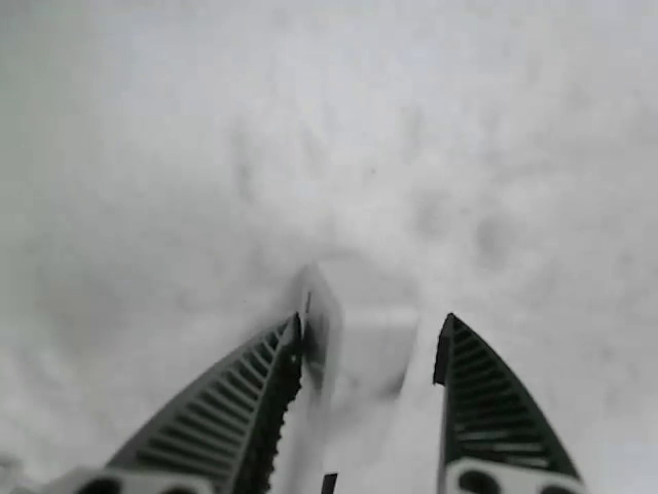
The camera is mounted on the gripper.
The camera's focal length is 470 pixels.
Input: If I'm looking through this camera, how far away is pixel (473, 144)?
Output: Seen from the camera, pixel (473, 144) lies at a depth of 10.4 cm.
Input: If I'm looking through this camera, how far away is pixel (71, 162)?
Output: Seen from the camera, pixel (71, 162) lies at a depth of 11.1 cm.
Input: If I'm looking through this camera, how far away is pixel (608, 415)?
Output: Seen from the camera, pixel (608, 415) lies at a depth of 13.6 cm.
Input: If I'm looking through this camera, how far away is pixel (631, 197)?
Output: Seen from the camera, pixel (631, 197) lies at a depth of 10.9 cm.
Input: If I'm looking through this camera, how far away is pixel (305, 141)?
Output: Seen from the camera, pixel (305, 141) lies at a depth of 10.6 cm.
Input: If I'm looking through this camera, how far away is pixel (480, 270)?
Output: Seen from the camera, pixel (480, 270) lies at a depth of 11.7 cm.
